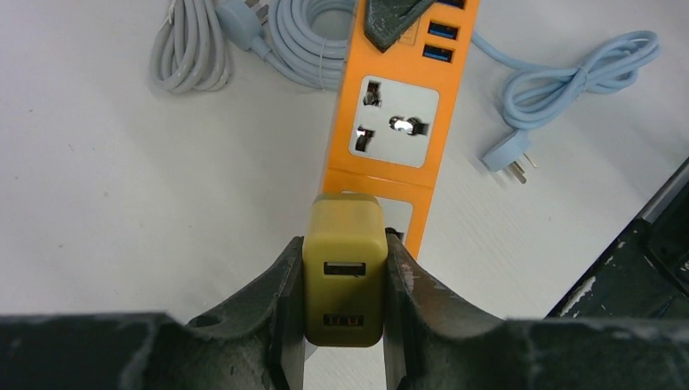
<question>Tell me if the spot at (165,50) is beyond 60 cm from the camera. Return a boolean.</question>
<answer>False</answer>
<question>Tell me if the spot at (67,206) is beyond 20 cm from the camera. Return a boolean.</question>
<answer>True</answer>
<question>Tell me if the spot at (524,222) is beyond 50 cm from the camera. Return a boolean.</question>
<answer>False</answer>
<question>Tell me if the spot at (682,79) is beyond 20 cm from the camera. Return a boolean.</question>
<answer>True</answer>
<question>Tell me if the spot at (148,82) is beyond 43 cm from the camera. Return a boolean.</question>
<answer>False</answer>
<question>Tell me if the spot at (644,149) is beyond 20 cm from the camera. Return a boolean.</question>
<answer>True</answer>
